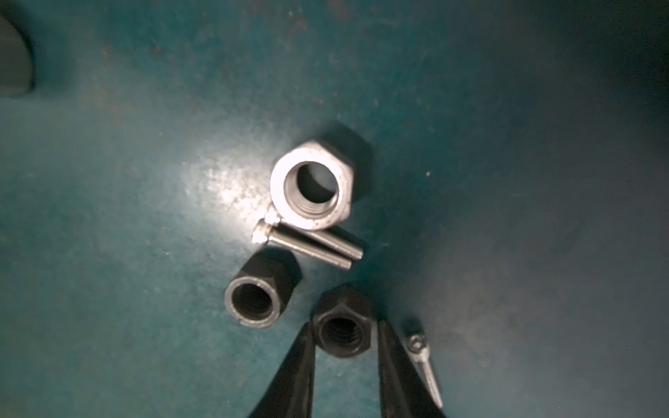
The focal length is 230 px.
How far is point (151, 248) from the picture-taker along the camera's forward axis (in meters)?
0.096

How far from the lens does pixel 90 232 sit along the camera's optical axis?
0.096 meters

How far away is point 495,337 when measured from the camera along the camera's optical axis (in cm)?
9.3

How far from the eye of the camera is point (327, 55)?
71 millimetres

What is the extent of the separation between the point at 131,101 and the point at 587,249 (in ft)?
0.536

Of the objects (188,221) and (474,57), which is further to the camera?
(188,221)

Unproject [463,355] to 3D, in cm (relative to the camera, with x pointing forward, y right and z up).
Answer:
(9.7, 4.9, -6.0)

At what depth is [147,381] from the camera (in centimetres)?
11.9

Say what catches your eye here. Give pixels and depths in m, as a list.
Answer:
- black nut (341,331): 0.090 m
- large silver nut (312,184): 0.081 m

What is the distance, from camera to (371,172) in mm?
79

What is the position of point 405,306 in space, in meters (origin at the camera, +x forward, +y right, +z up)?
(0.093, 0.024, -0.039)

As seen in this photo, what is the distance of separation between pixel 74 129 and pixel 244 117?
65mm

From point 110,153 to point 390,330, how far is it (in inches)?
4.70

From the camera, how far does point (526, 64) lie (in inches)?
2.63

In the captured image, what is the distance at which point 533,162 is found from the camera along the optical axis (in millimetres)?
74

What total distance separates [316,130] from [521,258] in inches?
3.25

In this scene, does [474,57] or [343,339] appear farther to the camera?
[343,339]
